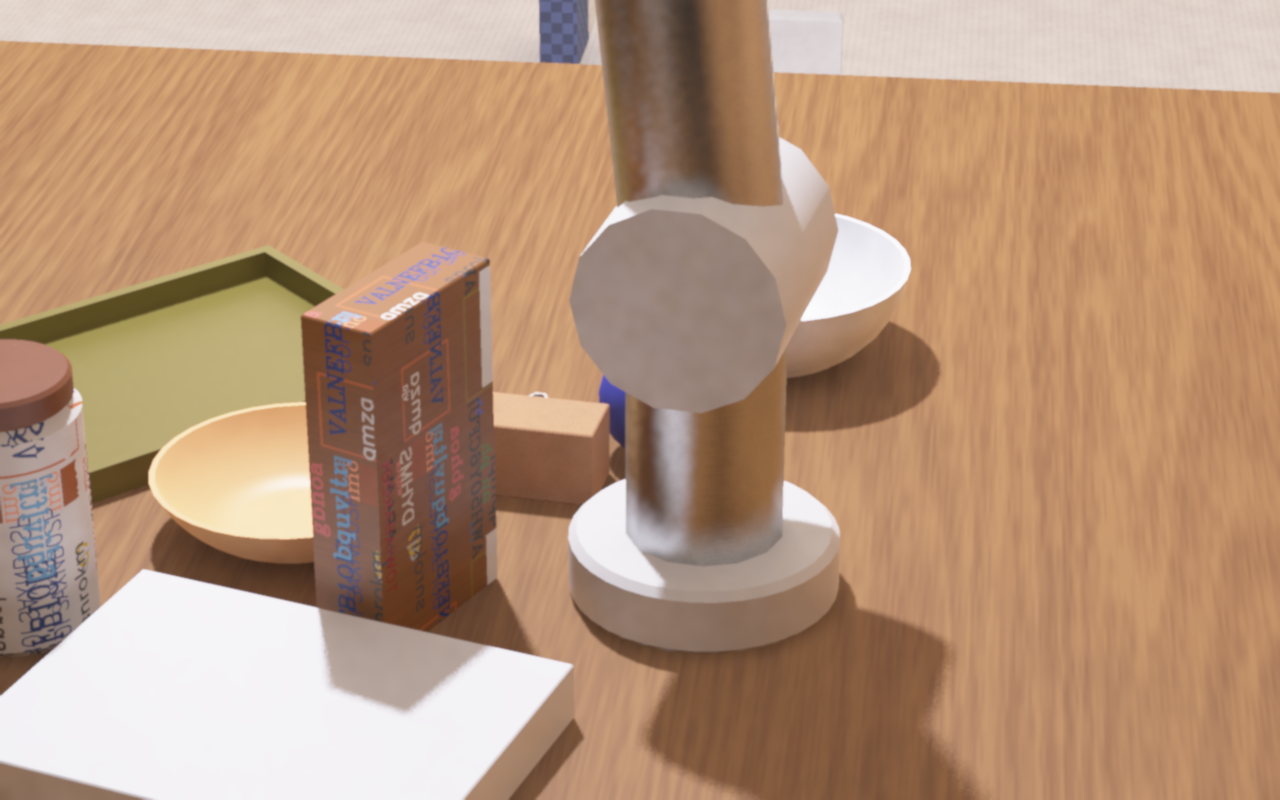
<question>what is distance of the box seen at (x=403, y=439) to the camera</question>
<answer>4.6 ft</answer>
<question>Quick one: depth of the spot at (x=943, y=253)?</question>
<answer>6.1 ft</answer>
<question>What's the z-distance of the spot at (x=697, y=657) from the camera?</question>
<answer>4.7 ft</answer>
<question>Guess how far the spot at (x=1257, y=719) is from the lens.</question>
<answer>4.6 ft</answer>
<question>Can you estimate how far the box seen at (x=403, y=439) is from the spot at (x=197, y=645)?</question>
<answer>0.4 ft</answer>
